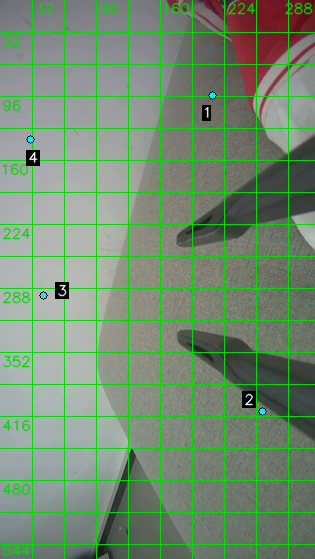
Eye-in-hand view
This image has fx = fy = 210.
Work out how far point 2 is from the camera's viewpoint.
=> 17.7 cm
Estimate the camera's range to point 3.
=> 54.0 cm
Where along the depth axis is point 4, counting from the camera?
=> 43.0 cm
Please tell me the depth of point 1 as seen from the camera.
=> 26.3 cm
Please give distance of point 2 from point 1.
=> 35.2 cm
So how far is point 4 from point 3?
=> 34.7 cm
